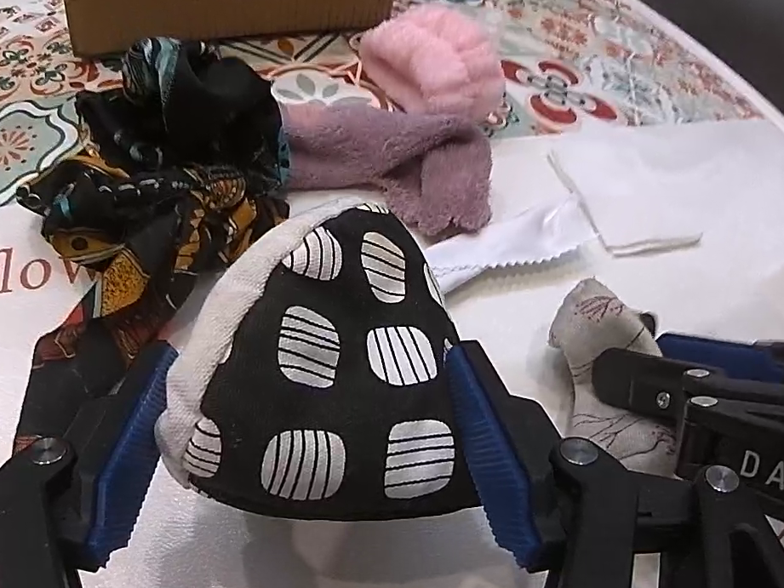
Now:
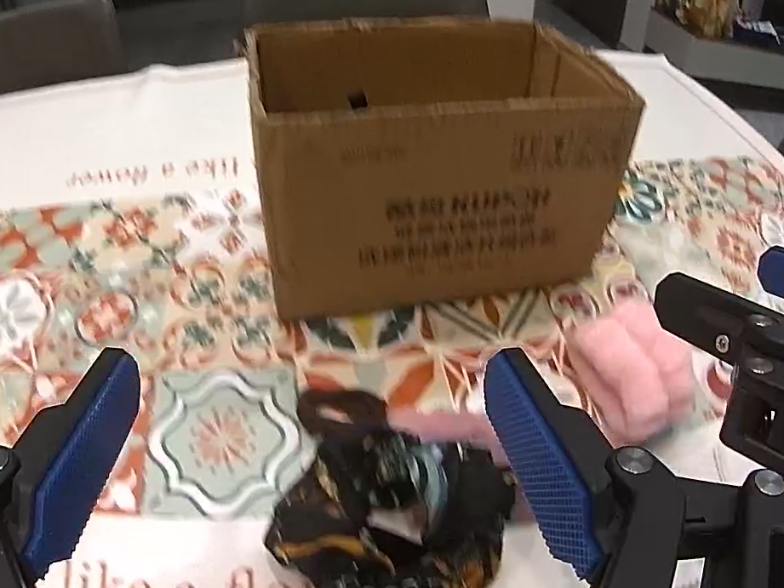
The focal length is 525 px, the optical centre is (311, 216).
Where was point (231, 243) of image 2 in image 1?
[45, 26]
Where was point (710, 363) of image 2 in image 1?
[534, 94]
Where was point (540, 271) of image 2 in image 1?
[333, 11]
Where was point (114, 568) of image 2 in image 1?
out of view
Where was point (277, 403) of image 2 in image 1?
[61, 115]
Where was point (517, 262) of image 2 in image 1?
out of view
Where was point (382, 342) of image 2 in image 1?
hidden
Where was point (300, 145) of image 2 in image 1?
out of view
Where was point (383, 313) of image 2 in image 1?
hidden
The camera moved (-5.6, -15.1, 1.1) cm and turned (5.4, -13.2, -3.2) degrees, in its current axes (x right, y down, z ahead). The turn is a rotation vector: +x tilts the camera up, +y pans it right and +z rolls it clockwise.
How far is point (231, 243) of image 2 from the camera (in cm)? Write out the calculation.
Match in image 1: (45, 26)
Lens distortion: too large to triangulate
Depth ≈ 41.6 cm
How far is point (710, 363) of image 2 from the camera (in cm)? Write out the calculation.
Match in image 1: (534, 94)
Lens distortion: too large to triangulate
Depth ≈ 28.7 cm
